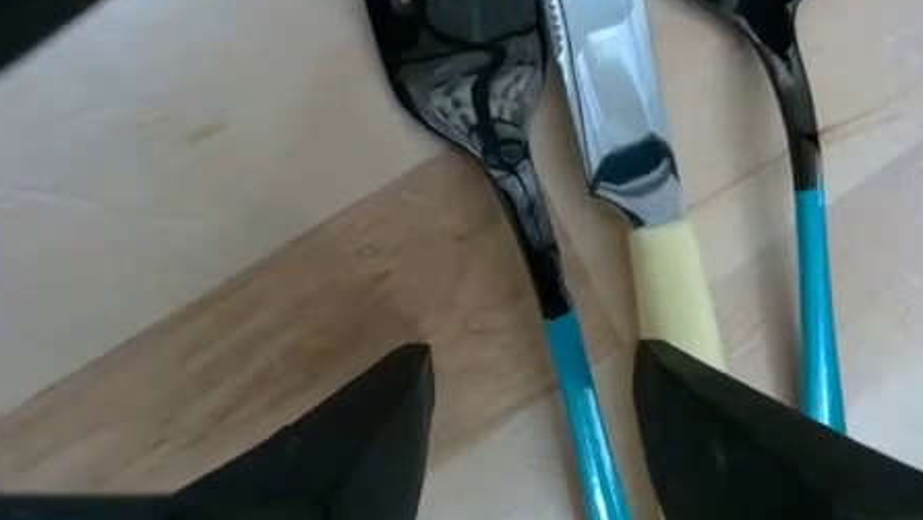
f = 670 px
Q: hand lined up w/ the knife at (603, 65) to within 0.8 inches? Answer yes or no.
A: no
